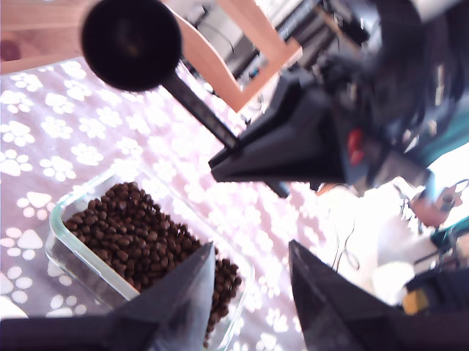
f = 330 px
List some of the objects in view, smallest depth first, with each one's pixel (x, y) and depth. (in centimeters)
- clear glass container: [63, 248]; 27.1 cm
- brown coffee bean: [123, 256]; 29.2 cm
- brown coffee bean: [130, 263]; 29.6 cm
- brown coffee bean: [89, 220]; 29.7 cm
- brown coffee bean: [123, 243]; 30.0 cm
- brown coffee bean: [137, 252]; 30.4 cm
- brown coffee bean: [187, 243]; 34.6 cm
- wooden chair: [39, 33]; 46.1 cm

